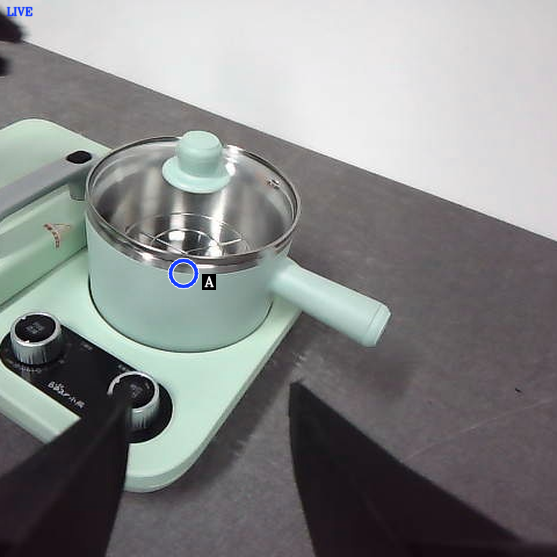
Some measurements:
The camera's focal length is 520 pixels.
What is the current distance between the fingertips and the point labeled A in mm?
approximately 214 millimeters
